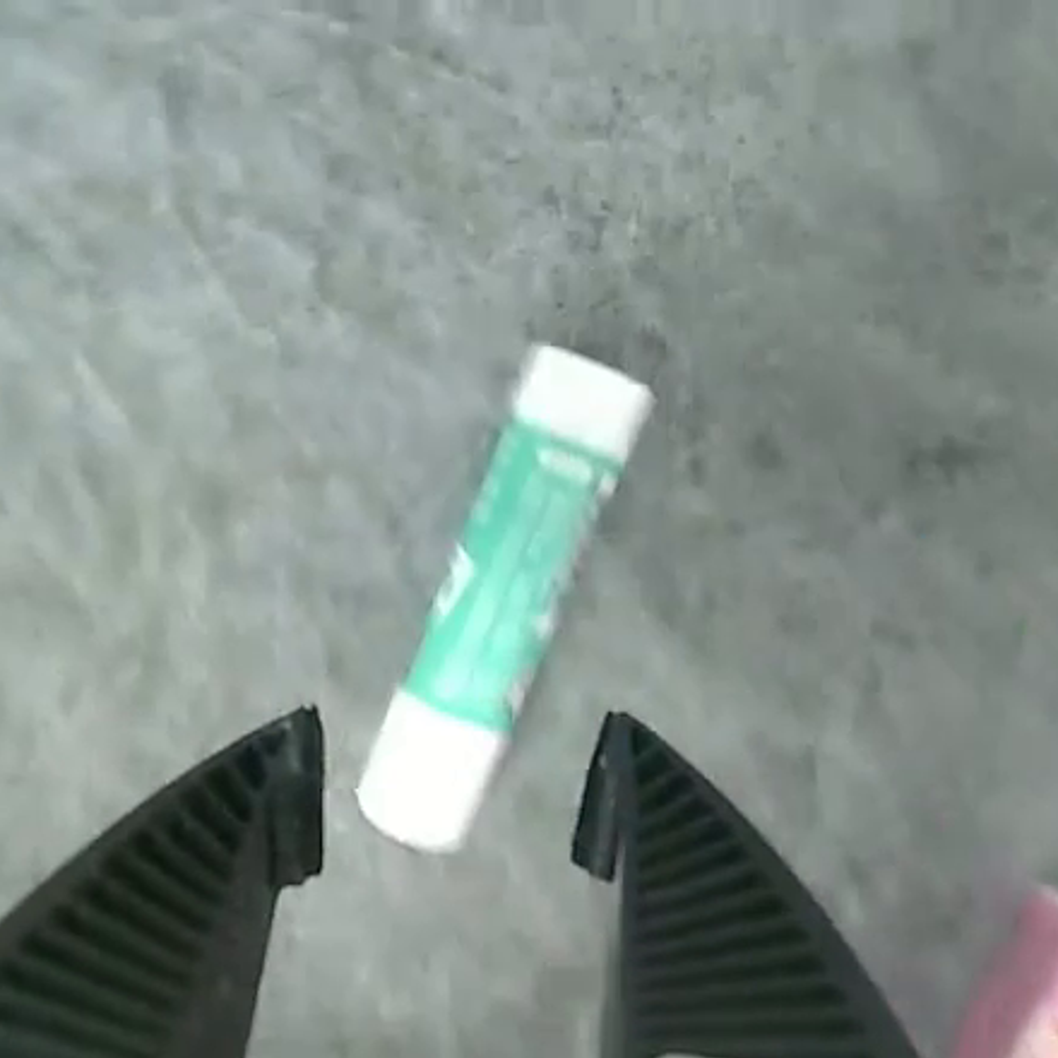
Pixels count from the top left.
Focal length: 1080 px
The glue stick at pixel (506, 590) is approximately 2cm in width.
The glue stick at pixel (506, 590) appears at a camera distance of 19cm.
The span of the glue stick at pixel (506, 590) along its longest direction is 9cm.
